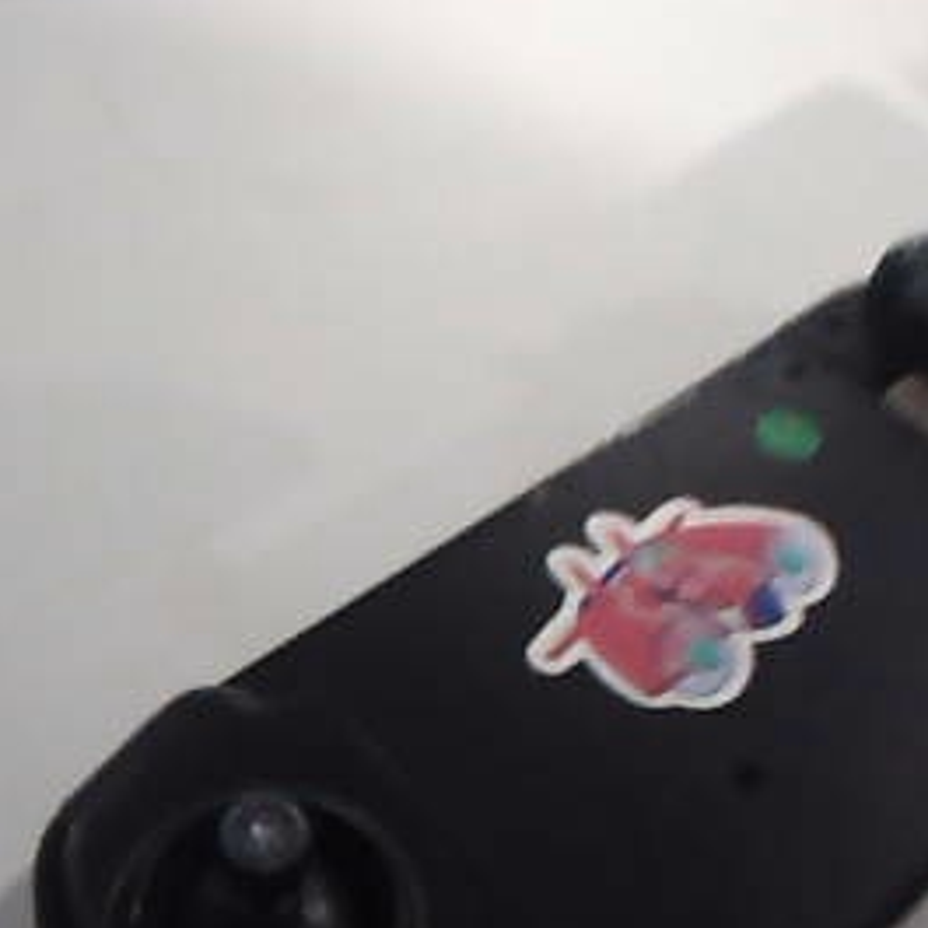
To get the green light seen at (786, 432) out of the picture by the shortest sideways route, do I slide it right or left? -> right
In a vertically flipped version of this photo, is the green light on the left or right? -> right
